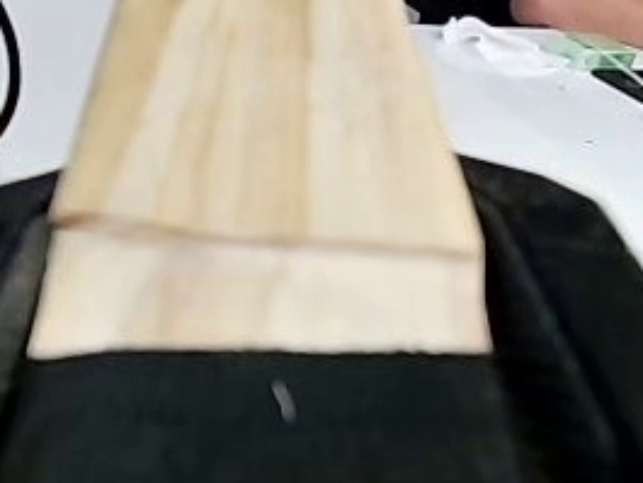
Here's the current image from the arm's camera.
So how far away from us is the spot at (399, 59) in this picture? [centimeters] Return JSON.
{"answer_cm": 8.6}
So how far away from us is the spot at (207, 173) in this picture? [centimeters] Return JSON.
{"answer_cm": 7.5}
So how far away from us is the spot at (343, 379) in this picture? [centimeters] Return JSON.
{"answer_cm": 6.3}
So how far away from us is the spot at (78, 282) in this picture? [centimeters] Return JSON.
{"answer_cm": 6.7}
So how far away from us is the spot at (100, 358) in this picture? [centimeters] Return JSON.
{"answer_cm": 6.3}
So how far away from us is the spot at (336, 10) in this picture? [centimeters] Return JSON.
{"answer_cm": 9.0}
